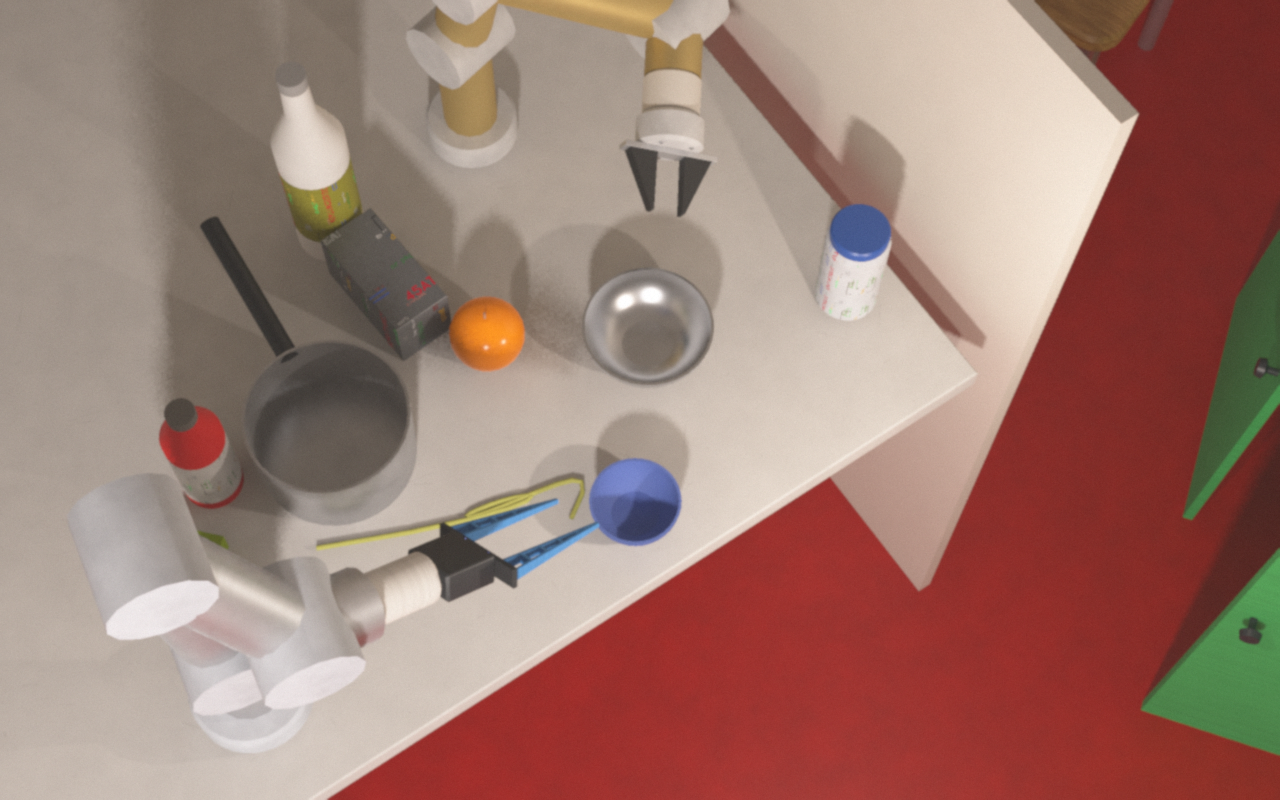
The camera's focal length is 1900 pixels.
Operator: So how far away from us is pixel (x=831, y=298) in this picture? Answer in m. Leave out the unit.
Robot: 2.03
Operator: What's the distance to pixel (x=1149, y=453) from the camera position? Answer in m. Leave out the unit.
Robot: 2.84
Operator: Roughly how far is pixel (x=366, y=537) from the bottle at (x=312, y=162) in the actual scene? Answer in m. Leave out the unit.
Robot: 0.39
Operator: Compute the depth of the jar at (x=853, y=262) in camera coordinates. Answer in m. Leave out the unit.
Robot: 1.96
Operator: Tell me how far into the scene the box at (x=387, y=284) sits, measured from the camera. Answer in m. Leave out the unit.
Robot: 2.00
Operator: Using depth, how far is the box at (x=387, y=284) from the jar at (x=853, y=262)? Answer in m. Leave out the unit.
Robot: 0.49
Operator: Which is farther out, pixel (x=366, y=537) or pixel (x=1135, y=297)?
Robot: pixel (x=1135, y=297)
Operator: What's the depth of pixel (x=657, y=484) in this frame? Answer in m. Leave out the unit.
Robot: 1.97
